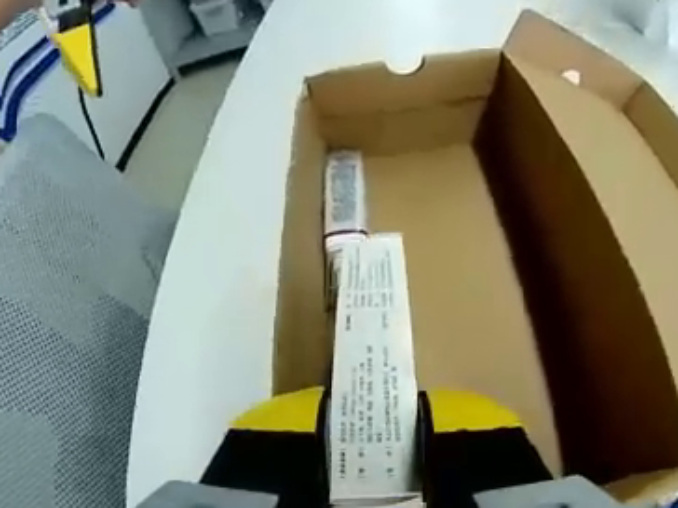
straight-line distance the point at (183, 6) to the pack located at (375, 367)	299 cm
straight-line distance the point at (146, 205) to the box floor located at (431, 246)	25 cm
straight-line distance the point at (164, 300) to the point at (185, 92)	230 cm
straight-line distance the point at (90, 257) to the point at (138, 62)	214 cm
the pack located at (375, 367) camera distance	12 cm
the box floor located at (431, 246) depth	27 cm
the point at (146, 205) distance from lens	33 cm
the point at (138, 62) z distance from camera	185 cm
